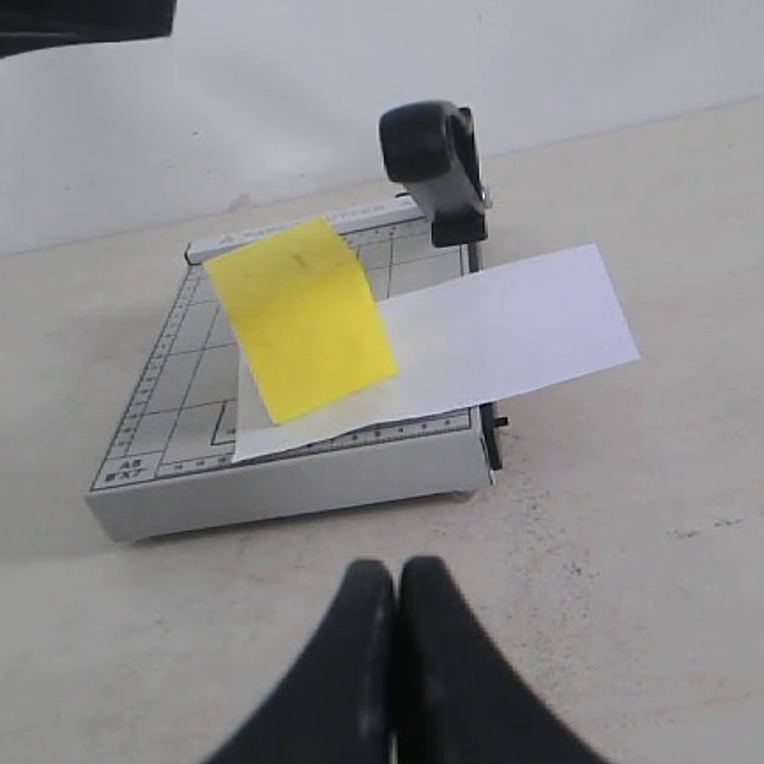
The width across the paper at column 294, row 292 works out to 5.9 cm.
